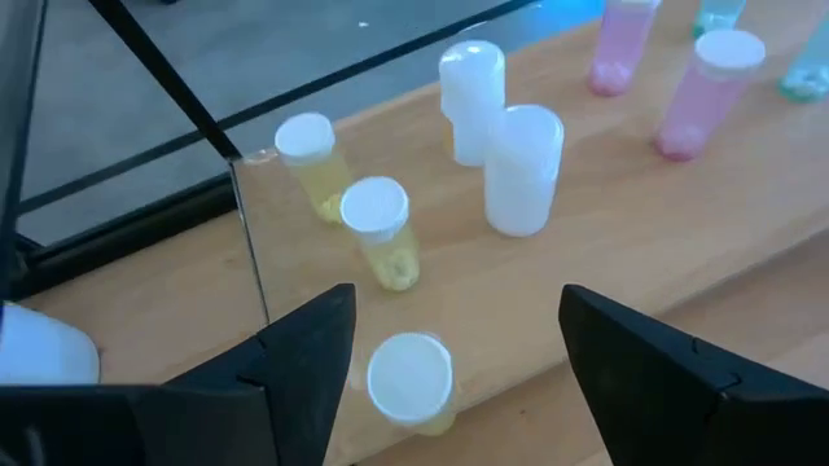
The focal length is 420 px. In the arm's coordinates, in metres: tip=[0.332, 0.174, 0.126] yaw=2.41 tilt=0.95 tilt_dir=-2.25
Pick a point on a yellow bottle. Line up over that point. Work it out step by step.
Yellow bottle: pixel (411, 379)
Where the gripper would land: (456, 394)
Error right in the image ~ -0.014 m
Error up in the image ~ -0.010 m (measured parallel to the ground, though from here the point appears above the landing spot)
Image right, in the arm's axes = (cos(yaw), sin(yaw)) = (cos(2.41), sin(2.41)) = (-0.744, 0.668)
Image up, in the arm's axes = (-sin(yaw), cos(yaw)) = (-0.668, -0.744)
Move = error right * image right + error up * image up = -0.014 * (-0.744, 0.668) + (-0.010) * (-0.668, -0.744) = (0.017, -0.002) m
Goal = tip + move = (0.332, 0.174) + (0.017, -0.002) = (0.349, 0.172) m
Distance to move = sqrt(0.017**2 + (-0.002)**2) = 0.017 m
Lined up already (within 0.02 m)? 0.017 < 0.02, so yes
